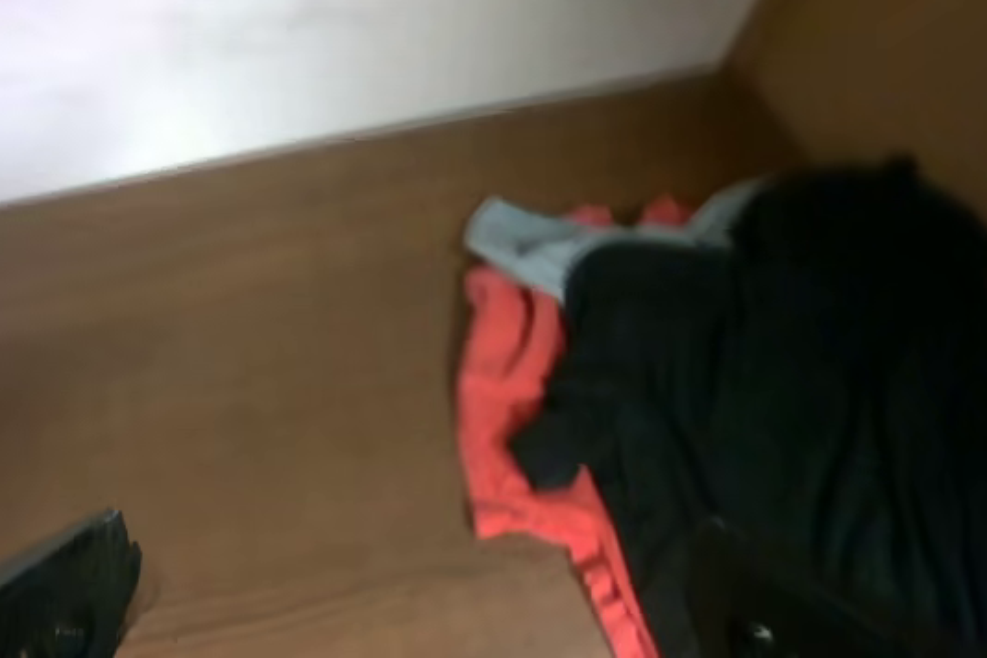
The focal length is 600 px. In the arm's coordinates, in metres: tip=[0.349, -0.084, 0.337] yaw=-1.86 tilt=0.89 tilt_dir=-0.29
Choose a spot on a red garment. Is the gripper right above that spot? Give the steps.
Red garment: pixel (514, 337)
Where the gripper would land: (407, 602)
Gap right in the image ≈ 0.082 m
Gap up in the image ≈ 0.187 m
Image right, in the arm's axes = (cos(yaw), sin(yaw)) = (cos(-1.86), sin(-1.86)) = (-0.285, -0.958)
Image up, in the arm's axes = (-sin(yaw), cos(yaw)) = (0.958, -0.285)
Move = gap right × image right + gap up × image up = 0.082 × (-0.285, -0.958) + 0.187 × (0.958, -0.285) = (0.156, -0.132) m
Target = tip + move = (0.349, -0.084) + (0.156, -0.132) = (0.505, -0.216) m
Distance to move = √(0.156² + (-0.132)²) = 0.204 m
Lined up (within 0.02 m)? 0.204 ≥ 0.02, so no
